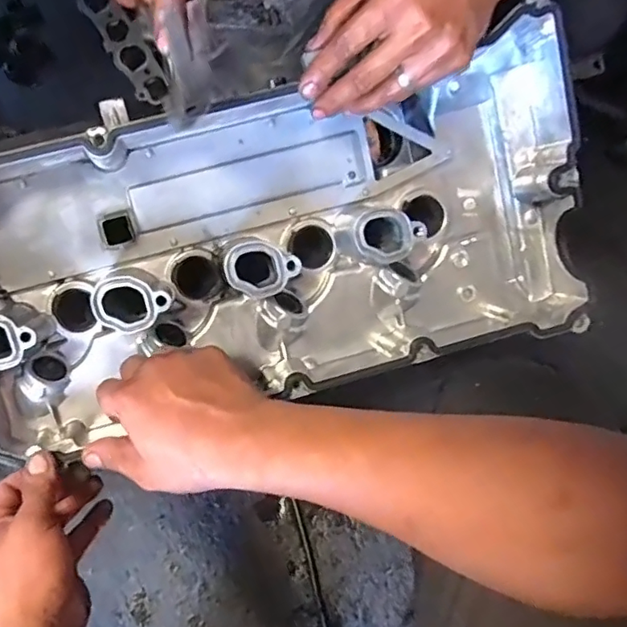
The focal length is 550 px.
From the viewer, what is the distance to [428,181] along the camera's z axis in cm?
50.2

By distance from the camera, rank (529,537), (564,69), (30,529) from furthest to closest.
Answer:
(564,69)
(30,529)
(529,537)

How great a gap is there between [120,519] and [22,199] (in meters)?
0.418

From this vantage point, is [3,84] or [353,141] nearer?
[353,141]

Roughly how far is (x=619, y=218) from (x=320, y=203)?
58.4 centimetres

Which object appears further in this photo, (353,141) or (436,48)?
(353,141)

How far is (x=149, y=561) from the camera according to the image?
0.640 m

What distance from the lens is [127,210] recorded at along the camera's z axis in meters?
0.424

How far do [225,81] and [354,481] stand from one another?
22.56 inches

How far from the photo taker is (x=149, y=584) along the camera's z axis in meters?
0.634

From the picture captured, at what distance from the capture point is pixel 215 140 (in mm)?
437

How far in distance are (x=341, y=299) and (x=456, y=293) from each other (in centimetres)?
10.1

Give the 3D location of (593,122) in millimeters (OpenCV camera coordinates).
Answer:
(398, -275, 853)

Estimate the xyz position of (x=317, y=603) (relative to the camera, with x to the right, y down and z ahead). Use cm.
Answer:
(0.3, 34.9, 66.3)

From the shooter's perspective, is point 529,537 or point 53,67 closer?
point 529,537

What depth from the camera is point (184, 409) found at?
33.8 centimetres

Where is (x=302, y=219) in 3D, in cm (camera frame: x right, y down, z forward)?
(-1.1, -7.9, 46.7)

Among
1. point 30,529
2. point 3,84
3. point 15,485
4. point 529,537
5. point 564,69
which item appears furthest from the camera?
point 3,84

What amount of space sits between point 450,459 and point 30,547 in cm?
26.8

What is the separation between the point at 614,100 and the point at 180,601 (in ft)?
2.861

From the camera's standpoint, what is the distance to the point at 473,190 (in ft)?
1.663

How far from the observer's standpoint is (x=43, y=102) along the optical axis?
78.2 cm

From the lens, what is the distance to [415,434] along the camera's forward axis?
31.8 cm
